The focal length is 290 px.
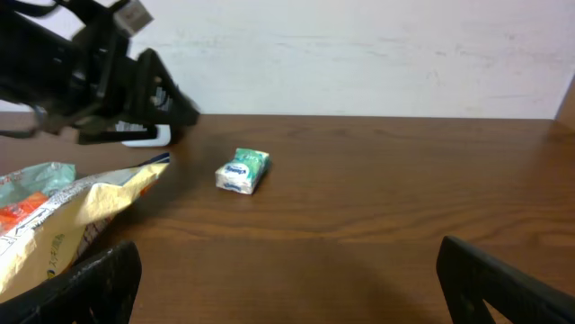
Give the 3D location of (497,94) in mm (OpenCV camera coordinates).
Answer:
(415, -129, 565)

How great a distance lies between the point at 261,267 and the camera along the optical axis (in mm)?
283

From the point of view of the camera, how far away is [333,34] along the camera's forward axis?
0.52 m

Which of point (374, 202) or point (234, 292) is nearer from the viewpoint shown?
point (234, 292)

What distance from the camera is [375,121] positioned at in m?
0.57

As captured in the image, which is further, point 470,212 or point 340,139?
point 340,139

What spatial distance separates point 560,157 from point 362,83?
13.21 inches

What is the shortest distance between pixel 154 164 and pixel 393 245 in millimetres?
265

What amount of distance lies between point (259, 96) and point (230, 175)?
0.26 metres

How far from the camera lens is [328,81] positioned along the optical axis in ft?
1.84

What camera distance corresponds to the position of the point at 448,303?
3.54 inches

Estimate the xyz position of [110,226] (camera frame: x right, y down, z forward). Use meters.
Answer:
(-0.200, 0.075, 0.330)

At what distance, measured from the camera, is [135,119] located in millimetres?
226

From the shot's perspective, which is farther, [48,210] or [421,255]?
[421,255]

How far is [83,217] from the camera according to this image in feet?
0.85

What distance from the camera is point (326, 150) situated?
474mm

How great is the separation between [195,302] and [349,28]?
1.575 feet

